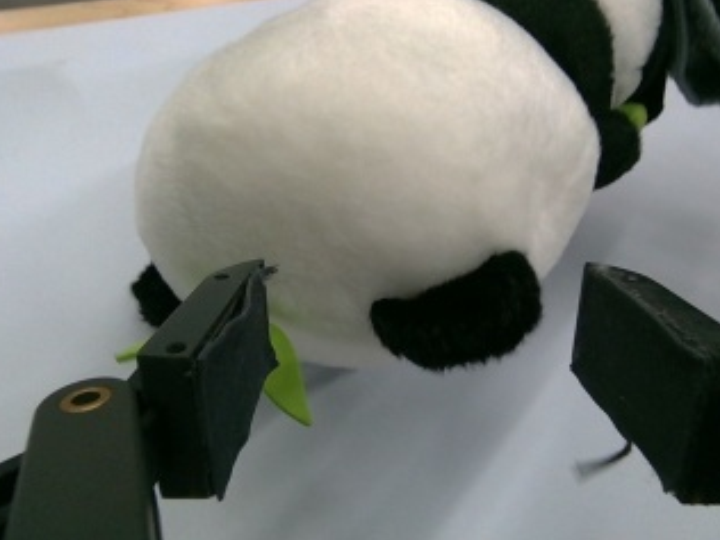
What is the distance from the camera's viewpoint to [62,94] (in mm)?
251

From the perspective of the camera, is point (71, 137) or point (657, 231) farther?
point (657, 231)

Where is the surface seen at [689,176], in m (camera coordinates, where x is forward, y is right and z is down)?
(0.341, 0.235, -0.067)

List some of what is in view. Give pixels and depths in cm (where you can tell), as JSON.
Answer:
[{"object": "black paw", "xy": [461, 322]}, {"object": "panda", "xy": [377, 167], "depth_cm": 12.6}, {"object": "green leaf", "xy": [288, 374]}]

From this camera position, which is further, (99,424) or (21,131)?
(21,131)

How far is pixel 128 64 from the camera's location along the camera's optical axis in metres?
0.280

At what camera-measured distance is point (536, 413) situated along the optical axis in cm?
18.9

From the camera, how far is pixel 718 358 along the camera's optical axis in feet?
0.203

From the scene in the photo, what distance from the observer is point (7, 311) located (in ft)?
0.562

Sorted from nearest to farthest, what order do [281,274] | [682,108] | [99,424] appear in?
[99,424], [281,274], [682,108]

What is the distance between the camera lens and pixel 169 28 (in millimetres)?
316

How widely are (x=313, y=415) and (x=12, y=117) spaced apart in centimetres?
19.8

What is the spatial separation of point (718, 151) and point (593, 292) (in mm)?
388

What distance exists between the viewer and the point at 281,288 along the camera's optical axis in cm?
14.4

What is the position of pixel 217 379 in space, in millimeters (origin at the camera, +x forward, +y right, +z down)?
(74, -21, 16)

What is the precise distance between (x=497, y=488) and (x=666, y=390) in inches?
4.36

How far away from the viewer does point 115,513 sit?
0.049 metres

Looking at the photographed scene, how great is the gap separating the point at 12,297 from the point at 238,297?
0.130m
